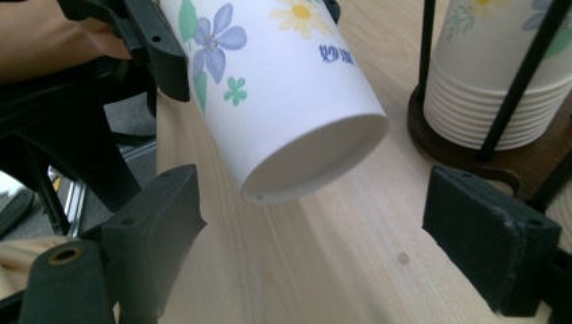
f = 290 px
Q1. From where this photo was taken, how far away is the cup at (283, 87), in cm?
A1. 7.7

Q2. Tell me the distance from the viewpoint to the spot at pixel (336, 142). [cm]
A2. 8.6

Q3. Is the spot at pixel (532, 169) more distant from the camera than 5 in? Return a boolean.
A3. True

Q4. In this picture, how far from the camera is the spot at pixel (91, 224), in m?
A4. 1.156

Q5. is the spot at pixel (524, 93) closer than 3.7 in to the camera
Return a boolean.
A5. False

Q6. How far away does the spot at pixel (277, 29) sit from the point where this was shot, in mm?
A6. 80

